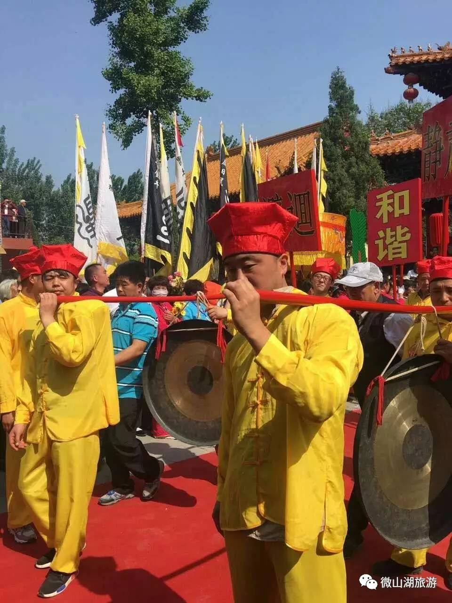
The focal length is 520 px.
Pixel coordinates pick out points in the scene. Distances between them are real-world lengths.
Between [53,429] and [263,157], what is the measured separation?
24521 mm

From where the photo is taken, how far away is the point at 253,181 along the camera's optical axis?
1212cm

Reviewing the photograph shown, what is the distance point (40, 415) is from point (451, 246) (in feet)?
23.8

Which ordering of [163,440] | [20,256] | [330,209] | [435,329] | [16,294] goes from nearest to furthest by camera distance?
[435,329]
[20,256]
[16,294]
[163,440]
[330,209]

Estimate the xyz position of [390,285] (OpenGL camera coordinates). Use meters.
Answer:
(4.46, 0.43, -14.22)

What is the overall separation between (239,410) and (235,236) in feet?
2.01

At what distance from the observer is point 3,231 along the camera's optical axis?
2081cm

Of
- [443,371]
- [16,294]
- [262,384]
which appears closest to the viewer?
[262,384]

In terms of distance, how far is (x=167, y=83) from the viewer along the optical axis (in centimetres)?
1688

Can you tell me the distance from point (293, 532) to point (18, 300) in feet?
9.20

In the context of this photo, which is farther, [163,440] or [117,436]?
[163,440]

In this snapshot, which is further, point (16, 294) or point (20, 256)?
point (16, 294)

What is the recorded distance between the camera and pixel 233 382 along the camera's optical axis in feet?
6.42

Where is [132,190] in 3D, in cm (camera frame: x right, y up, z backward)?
(-994, 1179, -5553)

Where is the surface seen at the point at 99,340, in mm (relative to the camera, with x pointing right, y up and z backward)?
(-759, -236, -3148)

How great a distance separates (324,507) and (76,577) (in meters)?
2.12

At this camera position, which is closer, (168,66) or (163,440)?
(163,440)

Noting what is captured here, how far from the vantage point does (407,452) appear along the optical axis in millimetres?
2236

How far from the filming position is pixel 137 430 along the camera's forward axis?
616cm

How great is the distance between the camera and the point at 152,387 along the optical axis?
375 centimetres

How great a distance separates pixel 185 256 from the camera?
30.1 feet

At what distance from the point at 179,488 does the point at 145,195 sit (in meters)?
6.61

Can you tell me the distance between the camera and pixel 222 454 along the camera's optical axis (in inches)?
78.0
